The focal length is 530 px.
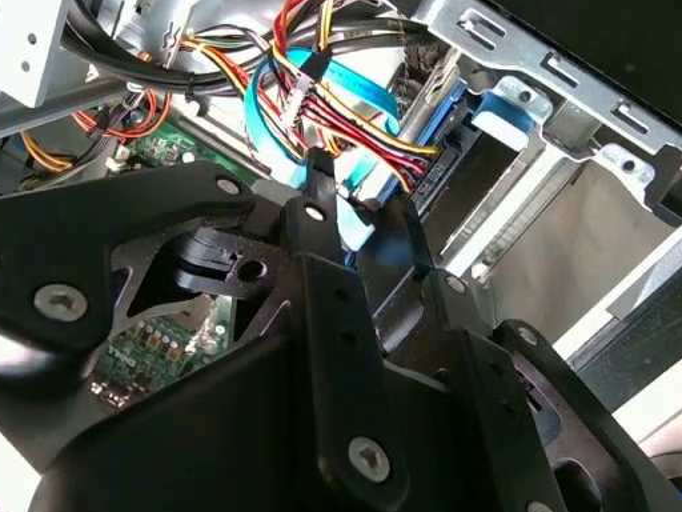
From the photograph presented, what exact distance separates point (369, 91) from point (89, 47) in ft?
0.42

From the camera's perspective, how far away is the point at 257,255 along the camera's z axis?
0.11 meters

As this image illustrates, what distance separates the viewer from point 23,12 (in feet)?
0.52

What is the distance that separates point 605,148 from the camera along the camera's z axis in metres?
0.15

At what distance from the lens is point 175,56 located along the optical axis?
260 mm

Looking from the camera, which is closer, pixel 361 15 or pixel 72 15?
pixel 72 15

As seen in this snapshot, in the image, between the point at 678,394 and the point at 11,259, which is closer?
the point at 11,259

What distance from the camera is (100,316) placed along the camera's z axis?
0.07 m

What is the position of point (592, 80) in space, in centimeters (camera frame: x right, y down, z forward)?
(6.3, -4.4, 13.3)

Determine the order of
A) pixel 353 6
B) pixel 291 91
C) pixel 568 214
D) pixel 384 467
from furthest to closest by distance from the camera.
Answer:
pixel 568 214 > pixel 353 6 > pixel 291 91 > pixel 384 467

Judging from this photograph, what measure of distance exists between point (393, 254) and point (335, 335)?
0.205 feet

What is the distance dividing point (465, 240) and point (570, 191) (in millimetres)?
138

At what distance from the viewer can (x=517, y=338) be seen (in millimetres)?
124

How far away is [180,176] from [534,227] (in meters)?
0.25

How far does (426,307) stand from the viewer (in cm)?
12.0

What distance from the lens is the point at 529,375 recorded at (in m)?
0.12

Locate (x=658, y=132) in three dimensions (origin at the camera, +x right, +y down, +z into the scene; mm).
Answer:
(81, -32, 136)

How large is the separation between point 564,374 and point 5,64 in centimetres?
19.1

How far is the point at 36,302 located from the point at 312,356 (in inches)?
1.49

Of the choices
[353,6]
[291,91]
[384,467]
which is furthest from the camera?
[353,6]

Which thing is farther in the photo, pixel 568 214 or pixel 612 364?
pixel 568 214

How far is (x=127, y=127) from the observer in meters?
0.32

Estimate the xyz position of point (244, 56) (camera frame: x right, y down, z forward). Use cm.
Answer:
(-5.5, -11.4, 29.6)
